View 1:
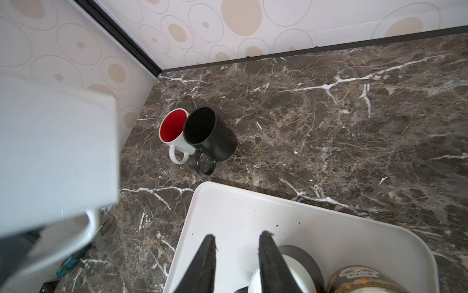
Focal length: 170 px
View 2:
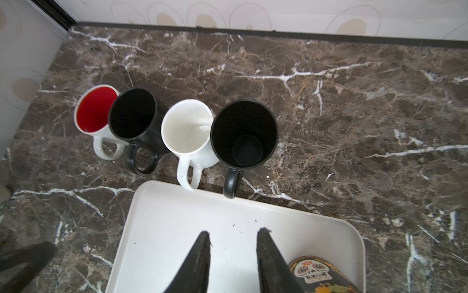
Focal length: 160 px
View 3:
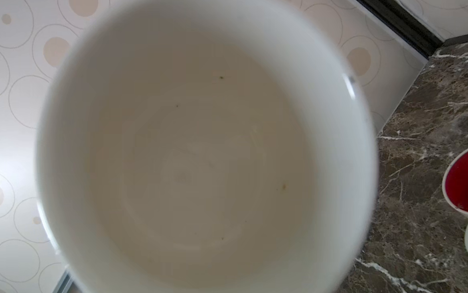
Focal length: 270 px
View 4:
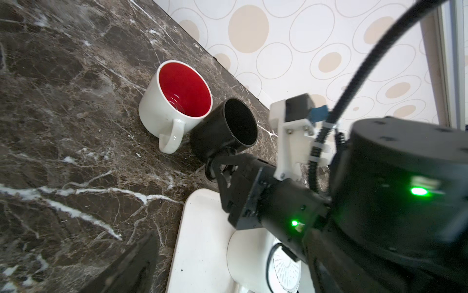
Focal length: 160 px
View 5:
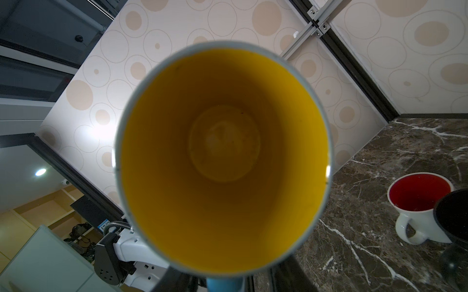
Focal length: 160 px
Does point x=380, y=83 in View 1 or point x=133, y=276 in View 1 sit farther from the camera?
point x=133, y=276 in View 1
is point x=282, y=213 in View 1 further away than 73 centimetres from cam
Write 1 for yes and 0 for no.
0
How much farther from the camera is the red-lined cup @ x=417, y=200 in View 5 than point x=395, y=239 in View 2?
8.3 centimetres
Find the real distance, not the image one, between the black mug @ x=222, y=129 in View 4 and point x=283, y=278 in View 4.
20.5 centimetres
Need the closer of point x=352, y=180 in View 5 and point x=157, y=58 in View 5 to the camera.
point x=352, y=180 in View 5
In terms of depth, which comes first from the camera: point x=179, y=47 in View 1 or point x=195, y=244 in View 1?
point x=195, y=244 in View 1
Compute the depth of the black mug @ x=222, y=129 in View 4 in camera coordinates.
23.4 centimetres
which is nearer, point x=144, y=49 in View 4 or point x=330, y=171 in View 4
point x=330, y=171 in View 4
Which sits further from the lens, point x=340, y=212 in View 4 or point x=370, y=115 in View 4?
point x=370, y=115 in View 4
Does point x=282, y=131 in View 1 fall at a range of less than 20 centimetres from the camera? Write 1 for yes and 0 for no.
0
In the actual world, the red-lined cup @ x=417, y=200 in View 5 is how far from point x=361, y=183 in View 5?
16.5 centimetres
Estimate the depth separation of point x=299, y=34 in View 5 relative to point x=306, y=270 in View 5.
13.1 centimetres
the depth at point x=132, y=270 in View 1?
39.8 centimetres
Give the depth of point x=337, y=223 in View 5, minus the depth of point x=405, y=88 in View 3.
-20.6 centimetres
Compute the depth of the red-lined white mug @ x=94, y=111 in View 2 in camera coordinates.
30.2 centimetres
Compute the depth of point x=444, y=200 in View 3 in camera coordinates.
40.8 centimetres
